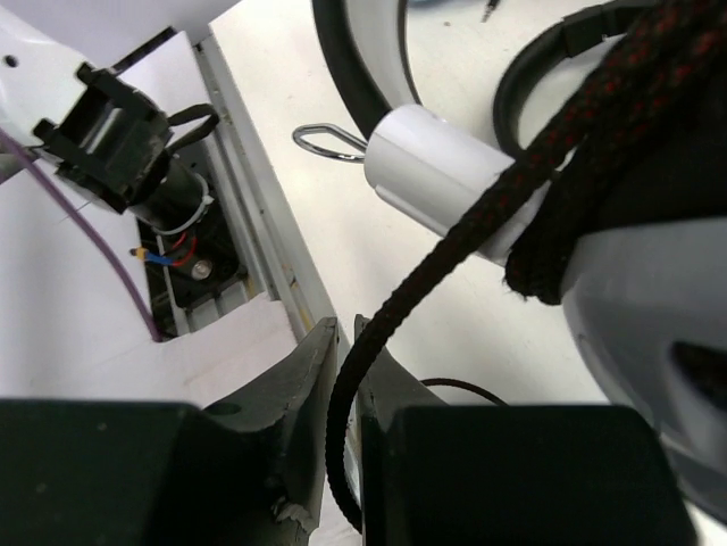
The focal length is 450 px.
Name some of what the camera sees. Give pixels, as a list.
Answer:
- cable [454,245]

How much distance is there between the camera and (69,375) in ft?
1.335

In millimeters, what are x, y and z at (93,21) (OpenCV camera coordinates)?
(-331, -317, 539)

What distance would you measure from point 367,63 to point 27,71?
0.929 feet

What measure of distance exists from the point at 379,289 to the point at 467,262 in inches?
2.58

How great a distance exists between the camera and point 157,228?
0.404m

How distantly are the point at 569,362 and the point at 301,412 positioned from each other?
22.8cm

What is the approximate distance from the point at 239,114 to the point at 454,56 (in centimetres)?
23.6

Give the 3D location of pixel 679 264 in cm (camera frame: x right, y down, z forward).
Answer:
(3.2, -0.2, 4.4)

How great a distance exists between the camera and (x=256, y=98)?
0.467m

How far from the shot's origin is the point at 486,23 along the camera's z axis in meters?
0.392

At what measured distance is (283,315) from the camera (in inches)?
13.70

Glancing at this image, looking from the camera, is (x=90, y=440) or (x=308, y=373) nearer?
(x=90, y=440)

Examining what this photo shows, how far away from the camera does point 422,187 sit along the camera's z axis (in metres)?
0.073

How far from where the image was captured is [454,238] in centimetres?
6.5

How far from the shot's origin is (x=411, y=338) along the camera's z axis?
11.95 inches

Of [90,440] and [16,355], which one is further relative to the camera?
[16,355]

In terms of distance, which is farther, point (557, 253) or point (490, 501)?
point (557, 253)
